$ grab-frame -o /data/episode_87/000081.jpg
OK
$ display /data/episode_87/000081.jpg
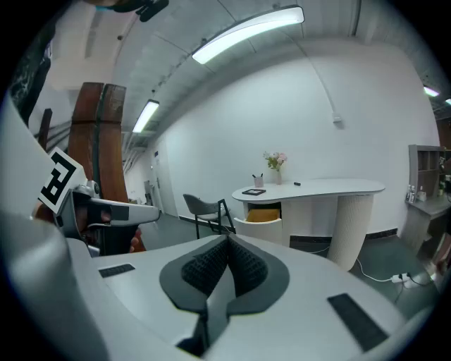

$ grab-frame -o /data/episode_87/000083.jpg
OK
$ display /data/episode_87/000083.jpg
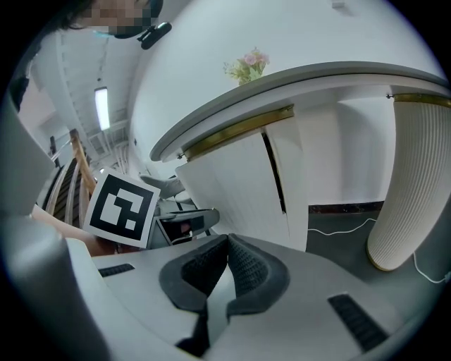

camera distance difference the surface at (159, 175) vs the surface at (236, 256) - 2.22 m
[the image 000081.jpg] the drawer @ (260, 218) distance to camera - 0.81 m
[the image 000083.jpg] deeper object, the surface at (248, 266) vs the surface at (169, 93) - The surface at (169, 93)
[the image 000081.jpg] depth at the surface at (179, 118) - 2.07 m
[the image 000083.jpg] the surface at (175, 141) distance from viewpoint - 0.17 m
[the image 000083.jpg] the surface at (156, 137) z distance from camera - 1.51 m
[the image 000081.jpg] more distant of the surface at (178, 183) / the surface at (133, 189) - The surface at (133, 189)
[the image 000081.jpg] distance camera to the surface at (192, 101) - 1.77 m
